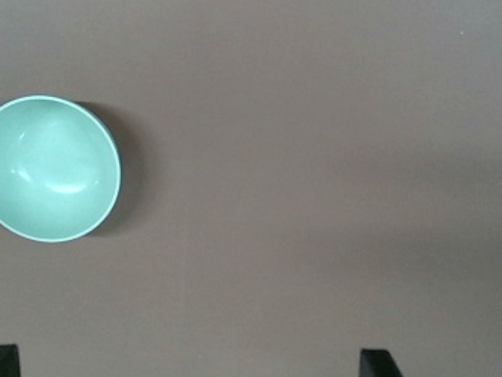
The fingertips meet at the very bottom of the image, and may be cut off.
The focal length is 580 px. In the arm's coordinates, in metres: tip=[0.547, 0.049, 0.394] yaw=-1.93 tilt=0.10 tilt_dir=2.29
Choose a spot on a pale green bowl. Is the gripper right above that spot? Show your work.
Pale green bowl: pixel (45, 160)
Going straight down, the gripper lands at: (237, 130)
Gap right in the image ≈ -0.187 m
Gap up in the image ≈ -0.029 m
Image right, in the arm's axes = (cos(yaw), sin(yaw)) = (cos(-1.93), sin(-1.93)) = (-0.352, -0.936)
Image up, in the arm's axes = (-sin(yaw), cos(yaw)) = (0.936, -0.352)
Move = gap right * image right + gap up * image up = -0.187 * (-0.352, -0.936) + (-0.029) * (0.936, -0.352) = (0.039, 0.185) m
Goal = tip + move = (0.547, 0.049) + (0.039, 0.185) = (0.586, 0.234) m
Distance to move = sqrt(0.039^2 + 0.185^2) = 0.189 m
Lined up (within 0.02 m)? 0.189 >= 0.02, so no
